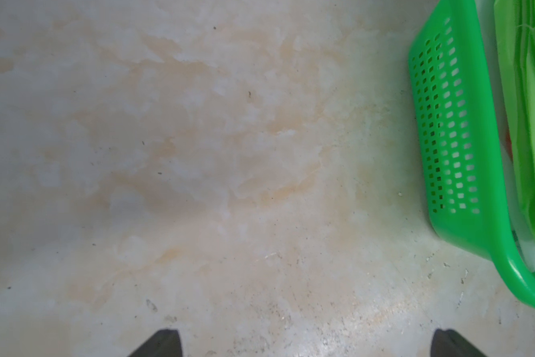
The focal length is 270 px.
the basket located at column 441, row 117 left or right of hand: right
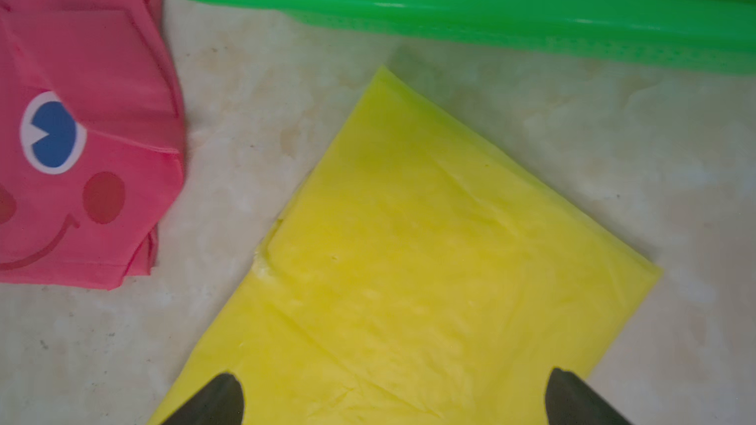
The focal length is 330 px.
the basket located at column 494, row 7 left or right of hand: right
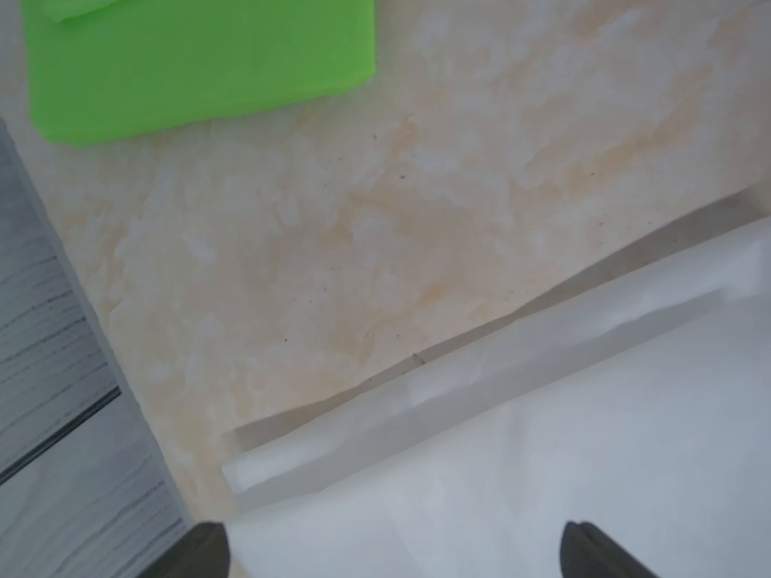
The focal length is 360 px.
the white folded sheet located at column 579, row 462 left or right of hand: right
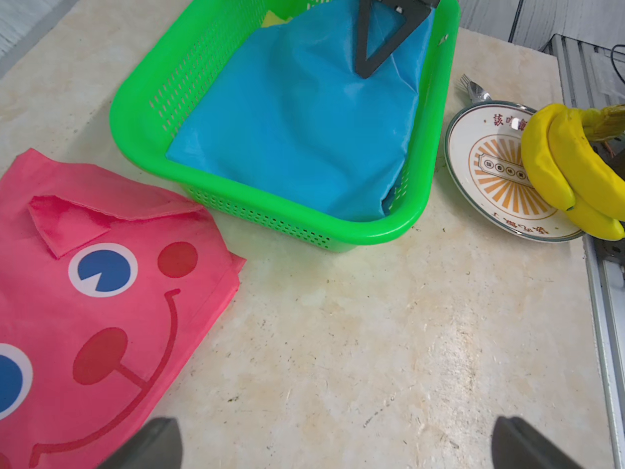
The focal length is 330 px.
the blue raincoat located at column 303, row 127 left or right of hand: left
